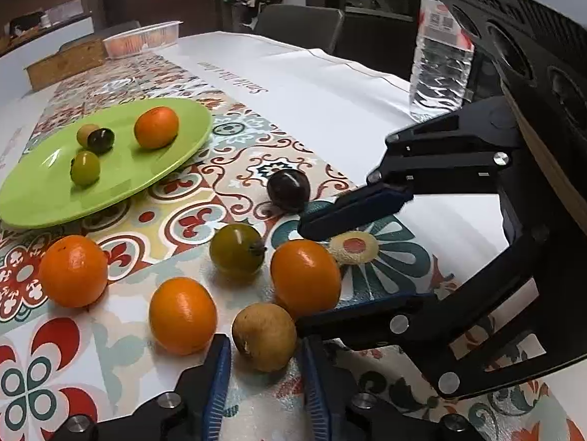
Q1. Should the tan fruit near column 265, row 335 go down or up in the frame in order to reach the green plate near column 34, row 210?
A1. up

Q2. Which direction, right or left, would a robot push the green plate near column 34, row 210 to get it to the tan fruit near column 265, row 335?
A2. right

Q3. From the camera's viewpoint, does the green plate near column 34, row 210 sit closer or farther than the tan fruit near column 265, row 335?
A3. farther

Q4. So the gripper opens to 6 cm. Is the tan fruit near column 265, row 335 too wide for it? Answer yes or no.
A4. no

